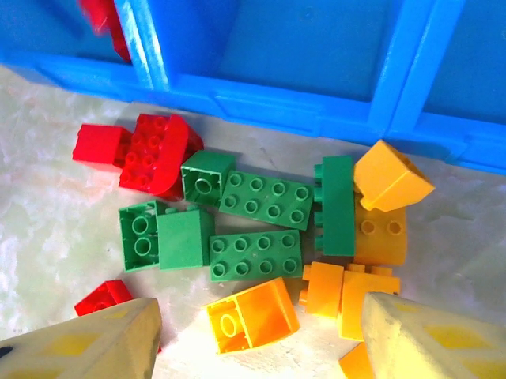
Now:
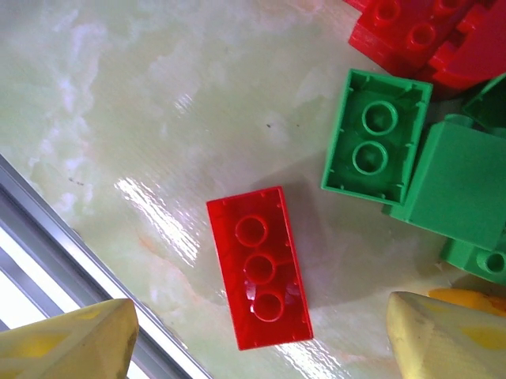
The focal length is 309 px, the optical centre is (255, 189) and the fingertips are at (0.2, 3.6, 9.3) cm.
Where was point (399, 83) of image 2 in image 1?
[141, 205]
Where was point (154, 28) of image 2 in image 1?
[40, 226]
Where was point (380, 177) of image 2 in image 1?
[151, 253]
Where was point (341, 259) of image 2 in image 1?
[169, 306]
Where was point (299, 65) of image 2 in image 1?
[114, 213]
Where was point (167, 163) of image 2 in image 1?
[63, 294]
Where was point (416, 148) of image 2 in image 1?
[156, 232]
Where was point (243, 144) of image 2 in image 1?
[99, 266]
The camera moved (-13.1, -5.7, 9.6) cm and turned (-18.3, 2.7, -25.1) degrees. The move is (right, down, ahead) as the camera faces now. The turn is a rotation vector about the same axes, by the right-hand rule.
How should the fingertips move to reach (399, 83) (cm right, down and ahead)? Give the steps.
In image 1: (141, 205)
Lens distortion: small
Without the rotation = (141, 205) rotated by (18.3, -2.7, 25.1) degrees = (144, 48)
Disparity in x = 144 - 399 = -255 px
Pixels from centre = 144 - 255 = -111 px
Depth = (focal length · move right - pixels from centre · move ahead) / disparity = (309 · (-13.1) - (-111) · 9.6) / (-255) = (-4047.9 - (-1065.6)) / (-255) = -2982.3 / (-255) = 11.7 cm
Right of the camera = (x - centre x) · depth / focal length = (399 - 255) · 11.7 / 309 = 5.5 cm
Down from the camera = (y - centre y) · depth / focal length = (83 - 189) · 11.7 / 309 = -4.0 cm
Offset = (right, down, depth) - fingertips = (5.5, -4.0, 11.7) - (0.2, 3.6, 9.3) = (5.3, -7.6, 2.4) cm
Between the fingers? no
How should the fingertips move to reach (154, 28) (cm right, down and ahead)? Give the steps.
In image 1: (40, 226)
Lens distortion: small
Without the rotation = (40, 226) rotated by (18.3, -2.7, 25.1) degrees = (31, 20)
Disparity in x = 31 - 154 = -123 px
Pixels from centre = 31 - 255 = -224 px
Depth = (focal length · move right - pixels from centre · move ahead) / disparity = (309 · (-13.1) - (-224) · 9.6) / (-123) = (-4047.9 - (-2150.4)) / (-123) = -1897.5 / (-123) = 15.4 cm
Right of the camera ≈ -5.1 cm
Down from the camera ≈ -8.2 cm
Offset = (right, down, depth) - fingertips = (-5.1, -8.2, 15.4) - (0.2, 3.6, 9.3) = (-5.3, -11.8, 6.1) cm
Between the fingers? no
